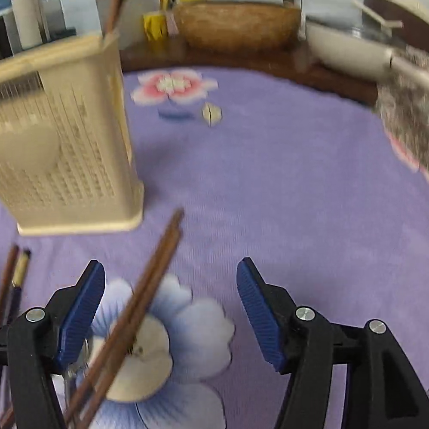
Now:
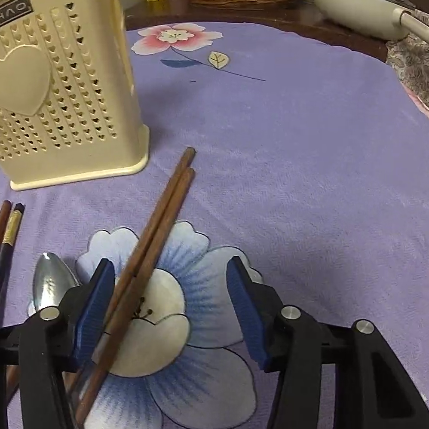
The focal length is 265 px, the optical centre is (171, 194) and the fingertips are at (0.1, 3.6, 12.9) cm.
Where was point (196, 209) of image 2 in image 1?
[182, 266]
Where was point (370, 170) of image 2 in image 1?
[344, 229]
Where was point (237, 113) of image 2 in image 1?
[226, 173]
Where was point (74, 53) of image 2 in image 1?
[79, 128]
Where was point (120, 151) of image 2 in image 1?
[118, 209]
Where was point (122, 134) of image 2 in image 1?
[120, 196]
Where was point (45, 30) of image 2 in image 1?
[53, 106]
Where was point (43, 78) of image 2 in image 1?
[51, 145]
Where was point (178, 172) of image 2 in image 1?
[168, 232]
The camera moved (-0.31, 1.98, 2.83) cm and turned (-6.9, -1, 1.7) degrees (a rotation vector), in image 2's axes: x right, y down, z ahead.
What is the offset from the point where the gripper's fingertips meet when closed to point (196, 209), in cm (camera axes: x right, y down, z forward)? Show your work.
In image 1: (182, 266)
Lens distortion: too large to triangulate
Depth ≈ 17.2 cm
Right of the camera = (x - centre x) × depth / focal length = (196 - 171) × 17.2 / 265 = 1.6 cm
Down from the camera = (y - centre y) × depth / focal length = (209 - 194) × 17.2 / 265 = 1.0 cm
Offset = (right, down, depth) - fingertips = (1.6, 1.0, 17.2) - (0.1, 3.6, 12.9) = (1.5, -2.6, 4.3) cm
Is that point where the fingertips would close? no
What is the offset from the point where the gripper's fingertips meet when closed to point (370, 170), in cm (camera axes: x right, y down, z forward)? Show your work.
In image 1: (344, 229)
Lens distortion: too large to triangulate
Depth ≈ 16.3 cm
Right of the camera ≈ 15.5 cm
Down from the camera ≈ -2.0 cm
Offset = (right, down, depth) - fingertips = (15.5, -2.0, 16.3) - (0.1, 3.6, 12.9) = (15.4, -5.6, 3.4) cm
Is that point where the fingertips would close? no
